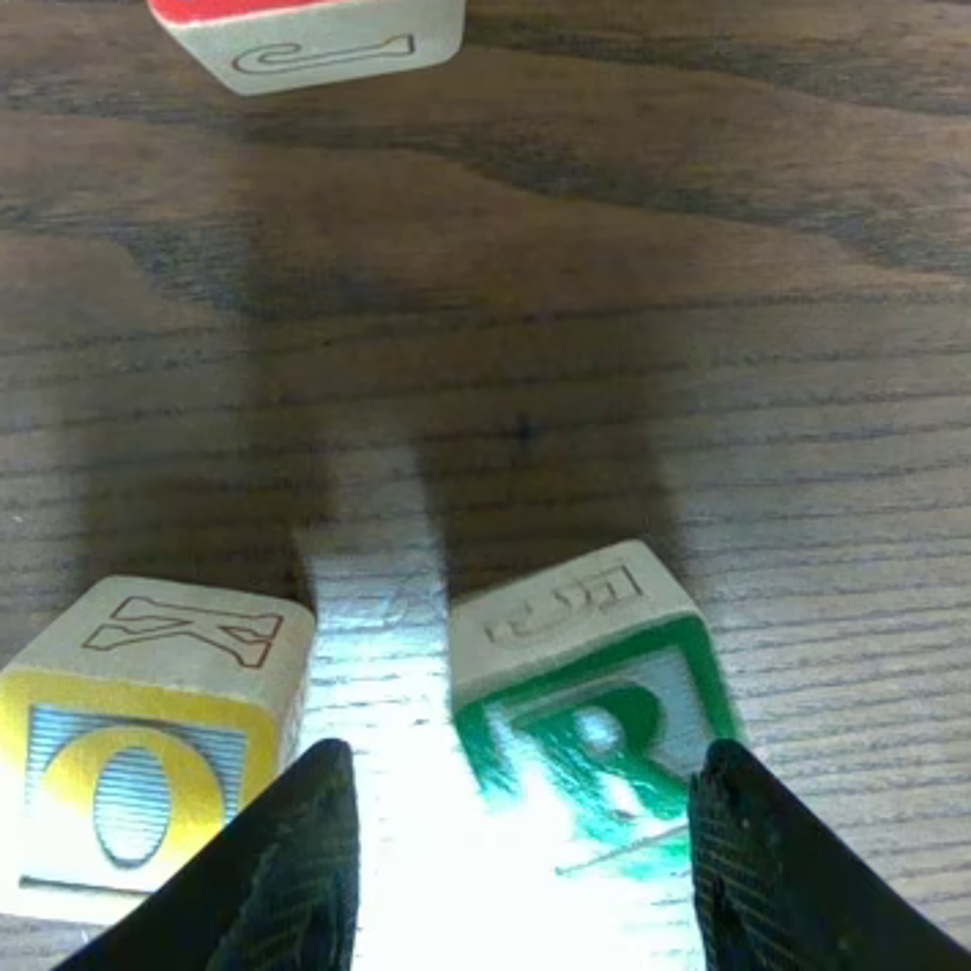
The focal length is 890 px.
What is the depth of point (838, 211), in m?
0.119
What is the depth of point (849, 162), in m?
0.117
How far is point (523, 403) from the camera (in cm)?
12.1
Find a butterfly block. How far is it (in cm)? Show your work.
Position in the image: (594, 712)
Endpoints: (470, 764), (720, 683)
Size in the image = √((720 - 470)² + (764 - 683)²) = 263 px
Real size ≈ 2.9 cm
Distance from the camera = focal length × real size / size in the image = 890 × 2.9 / 263 = 9.8 cm
